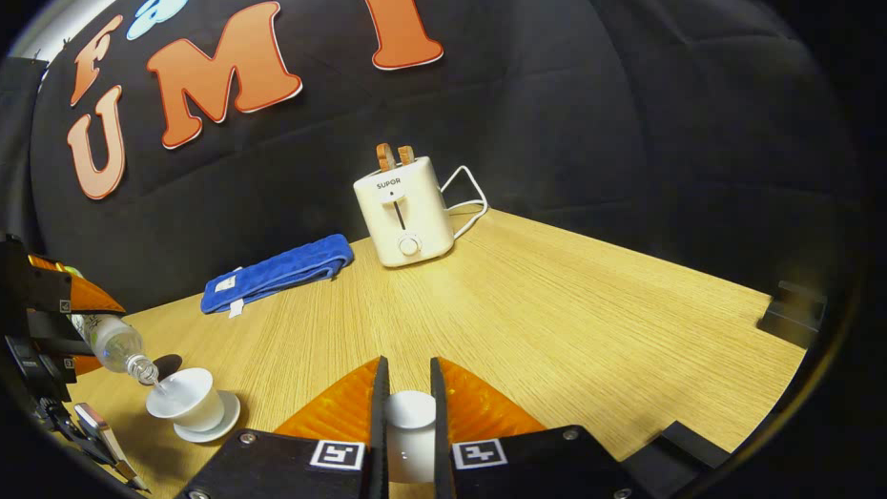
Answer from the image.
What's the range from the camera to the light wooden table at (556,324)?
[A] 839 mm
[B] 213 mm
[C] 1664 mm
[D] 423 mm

B

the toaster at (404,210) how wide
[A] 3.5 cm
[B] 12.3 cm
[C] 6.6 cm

B

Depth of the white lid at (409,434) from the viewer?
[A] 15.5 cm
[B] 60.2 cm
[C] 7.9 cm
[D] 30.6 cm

C

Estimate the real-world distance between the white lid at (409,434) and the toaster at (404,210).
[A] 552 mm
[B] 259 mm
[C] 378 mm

C

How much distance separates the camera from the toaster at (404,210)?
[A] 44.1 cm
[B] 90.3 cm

A

